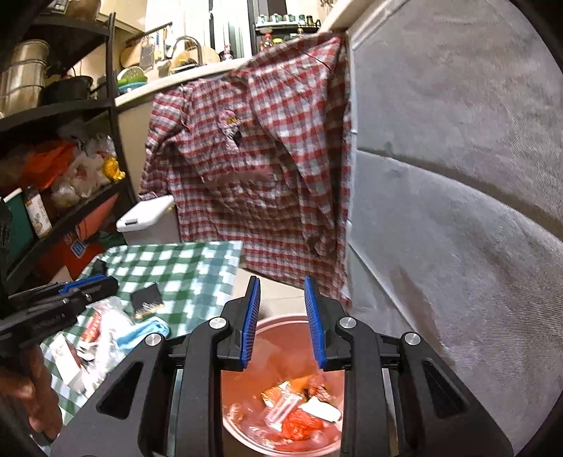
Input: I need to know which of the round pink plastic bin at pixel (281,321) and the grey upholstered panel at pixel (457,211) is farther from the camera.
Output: The round pink plastic bin
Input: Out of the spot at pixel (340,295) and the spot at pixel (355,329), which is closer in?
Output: The spot at pixel (355,329)
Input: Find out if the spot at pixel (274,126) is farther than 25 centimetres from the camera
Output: Yes
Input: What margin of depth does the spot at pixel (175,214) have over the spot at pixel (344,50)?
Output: 50.5 centimetres
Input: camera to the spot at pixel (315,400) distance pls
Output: 37.0 centimetres
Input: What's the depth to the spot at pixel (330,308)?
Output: 9.4 centimetres
